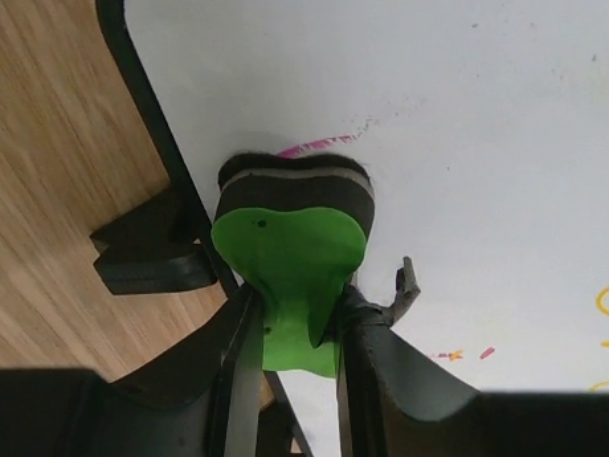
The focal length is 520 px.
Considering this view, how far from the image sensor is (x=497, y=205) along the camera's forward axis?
0.129 m

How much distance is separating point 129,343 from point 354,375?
0.408ft

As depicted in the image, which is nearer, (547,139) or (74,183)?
(547,139)

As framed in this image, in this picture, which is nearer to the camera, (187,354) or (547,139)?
(187,354)

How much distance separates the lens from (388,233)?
0.138 metres

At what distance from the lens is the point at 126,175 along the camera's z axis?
0.482 ft

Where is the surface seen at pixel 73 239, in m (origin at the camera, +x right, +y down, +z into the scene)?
(-0.066, 0.003, 0.147)

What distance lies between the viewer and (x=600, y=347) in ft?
0.544

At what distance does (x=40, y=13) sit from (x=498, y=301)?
0.464 ft

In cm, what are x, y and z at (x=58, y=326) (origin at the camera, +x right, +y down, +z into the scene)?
(-7.6, 3.0, 16.0)

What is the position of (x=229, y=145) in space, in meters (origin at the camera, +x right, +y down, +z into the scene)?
(-0.018, -0.020, 0.122)

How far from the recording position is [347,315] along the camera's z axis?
0.353ft

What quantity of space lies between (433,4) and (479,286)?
0.084 m

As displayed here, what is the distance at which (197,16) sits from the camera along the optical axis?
10.2cm

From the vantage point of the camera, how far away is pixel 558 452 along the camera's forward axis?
0.031m

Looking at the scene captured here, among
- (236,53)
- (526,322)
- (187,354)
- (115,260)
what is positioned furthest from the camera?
(526,322)

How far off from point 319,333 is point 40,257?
0.080m

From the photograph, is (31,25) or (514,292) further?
(514,292)

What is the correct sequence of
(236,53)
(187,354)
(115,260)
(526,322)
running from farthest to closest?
(526,322) → (115,260) → (236,53) → (187,354)

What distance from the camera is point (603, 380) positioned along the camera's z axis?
18.0 cm

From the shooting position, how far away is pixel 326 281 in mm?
123

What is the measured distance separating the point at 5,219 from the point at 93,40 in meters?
0.051

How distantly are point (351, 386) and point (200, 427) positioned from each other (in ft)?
0.096
